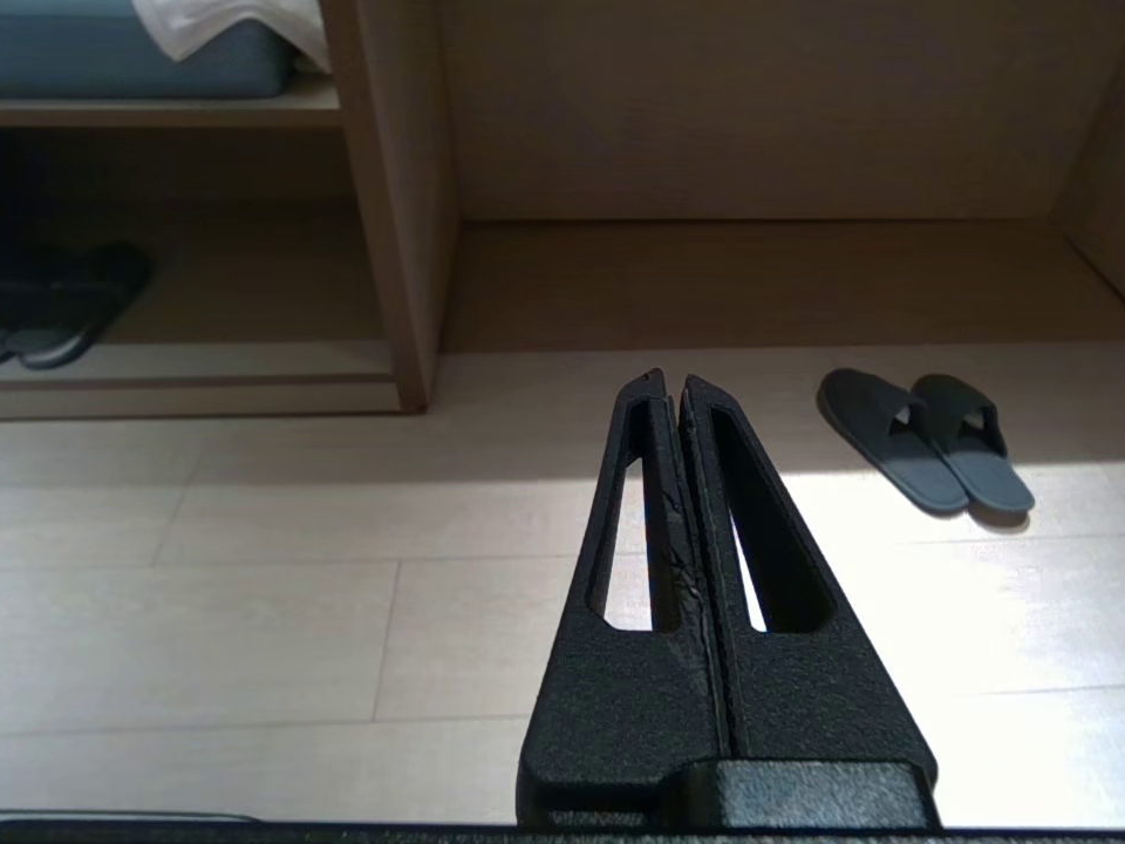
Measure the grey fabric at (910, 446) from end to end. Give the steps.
True size ≈ 25.9 cm
Edge pixels: (832, 373), (967, 499)
Size in the image = √((967 - 832)² + (499 - 373)²) = 185 px
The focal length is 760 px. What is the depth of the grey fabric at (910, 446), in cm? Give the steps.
Distance from the camera = focal length · true size / size in the image = 760 · 25.9 / 185 = 106.4 cm
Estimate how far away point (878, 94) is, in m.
1.32
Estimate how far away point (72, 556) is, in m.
0.88
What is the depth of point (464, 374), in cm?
113.1
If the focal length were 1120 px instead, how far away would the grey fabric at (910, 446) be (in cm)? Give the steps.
Distance from the camera = focal length · true size / size in the image = 1120 · 25.9 / 185 = 156.8 cm
